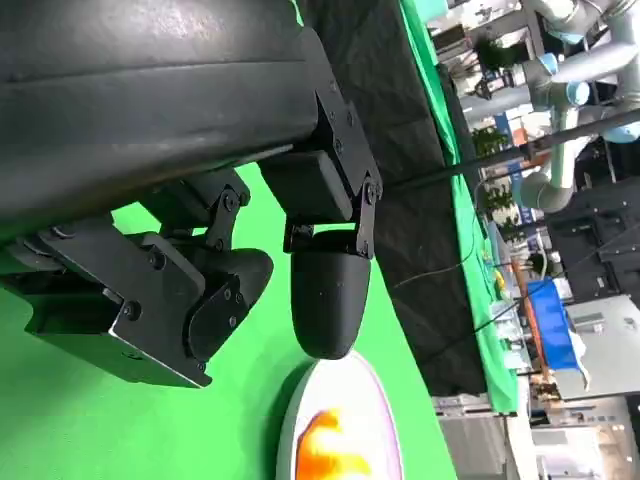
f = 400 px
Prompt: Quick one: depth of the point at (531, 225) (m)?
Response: I'd say 2.455 m.

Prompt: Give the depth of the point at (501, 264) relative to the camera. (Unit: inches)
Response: About 53.5 in from the camera.

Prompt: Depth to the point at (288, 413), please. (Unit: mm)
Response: Estimated at 256 mm.

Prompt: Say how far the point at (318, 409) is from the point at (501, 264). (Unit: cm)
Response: Best guess: 122.0 cm.

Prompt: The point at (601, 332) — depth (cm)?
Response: The depth is 145.7 cm.

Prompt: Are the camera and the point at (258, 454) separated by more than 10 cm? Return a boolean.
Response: true

